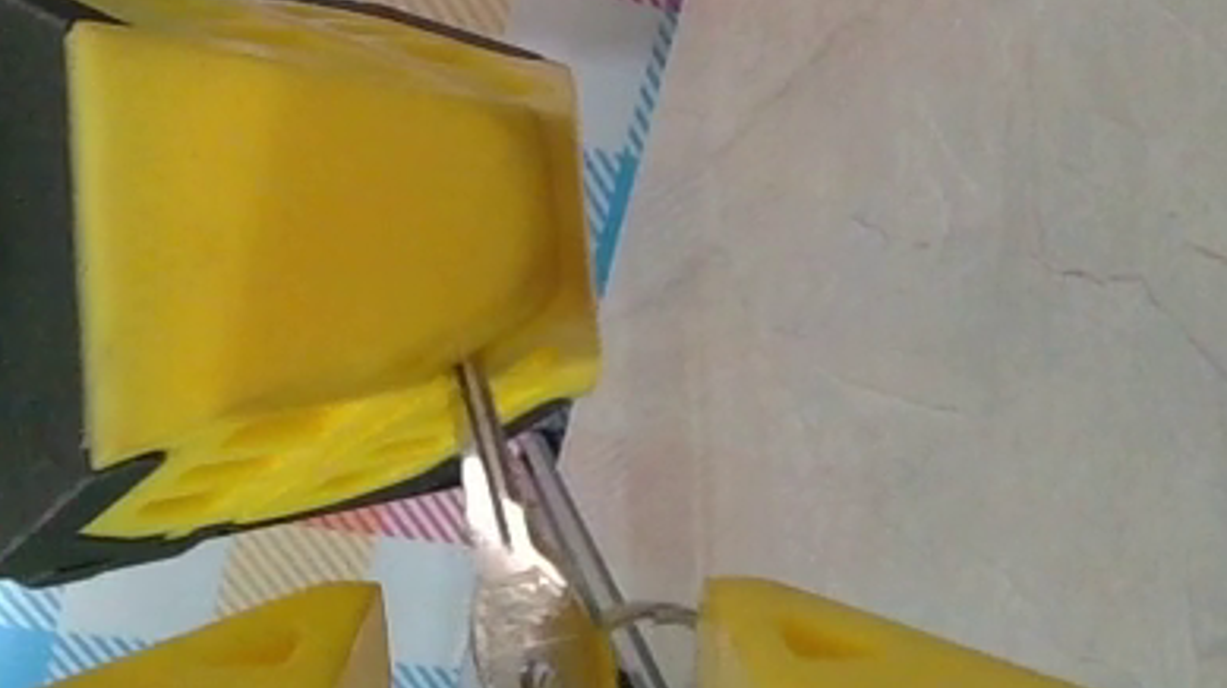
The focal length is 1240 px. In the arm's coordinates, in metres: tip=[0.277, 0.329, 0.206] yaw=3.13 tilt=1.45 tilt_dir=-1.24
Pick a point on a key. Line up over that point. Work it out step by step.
Key: pixel (528, 566)
Going straight down, the gripper lands at: (538, 642)
Error right in the image ≈ 0.001 m
Error up in the image ≈ 0.005 m
Image right, in the arm's axes = (cos(yaw), sin(yaw)) = (cos(3.13), sin(3.13)) = (-1.000, 0.012)
Image up, in the arm's axes = (-sin(yaw), cos(yaw)) = (-0.012, -1.000)
Move = error right * image right + error up * image up = 0.001 * (-1.000, 0.012) + 0.005 * (-0.012, -1.000) = (-0.001, -0.005) m
New position = tip + move = (0.277, 0.329) + (-0.001, -0.005) = (0.276, 0.324) m
Distance to move = sqrt((-0.001)^2 + (-0.005)^2) = 0.005 m
Lined up before moving (within 0.02 m)? 0.005 < 0.02, so yes
